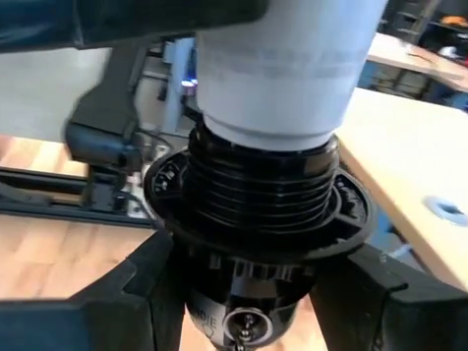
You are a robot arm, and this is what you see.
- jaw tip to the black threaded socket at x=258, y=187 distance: 4.0 centimetres
